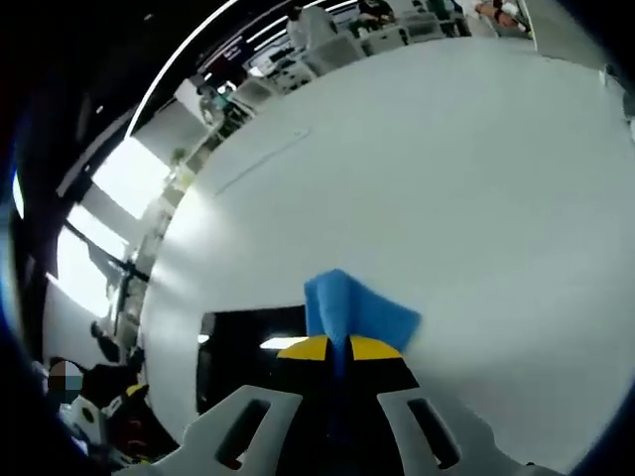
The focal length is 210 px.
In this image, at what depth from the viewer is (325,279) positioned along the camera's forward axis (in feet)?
0.450

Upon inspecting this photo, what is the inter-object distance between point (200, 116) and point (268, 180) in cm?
624.4

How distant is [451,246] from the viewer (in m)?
0.136

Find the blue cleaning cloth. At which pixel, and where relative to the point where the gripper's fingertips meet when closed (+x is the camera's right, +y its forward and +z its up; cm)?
(353, 311), offset (0.3, -0.6, 1.4)

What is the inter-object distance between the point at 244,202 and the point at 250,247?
119 mm

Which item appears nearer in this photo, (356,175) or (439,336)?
(439,336)

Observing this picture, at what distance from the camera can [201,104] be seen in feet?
9.254

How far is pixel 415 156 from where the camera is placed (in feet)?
0.646

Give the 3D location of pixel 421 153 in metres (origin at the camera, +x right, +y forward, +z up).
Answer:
(0.098, 0.194, 0.096)

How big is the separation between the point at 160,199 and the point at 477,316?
5115mm

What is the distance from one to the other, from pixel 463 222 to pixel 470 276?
0.144 ft

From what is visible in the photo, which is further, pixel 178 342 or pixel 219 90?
pixel 219 90

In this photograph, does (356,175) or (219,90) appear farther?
(219,90)

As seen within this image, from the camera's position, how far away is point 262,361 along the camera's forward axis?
0.162m

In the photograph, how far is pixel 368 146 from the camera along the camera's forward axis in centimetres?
24.4

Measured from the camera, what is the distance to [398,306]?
0.124 metres

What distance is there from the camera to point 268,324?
17.9 cm

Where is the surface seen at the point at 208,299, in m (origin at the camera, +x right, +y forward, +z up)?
(-0.175, 0.261, -0.083)
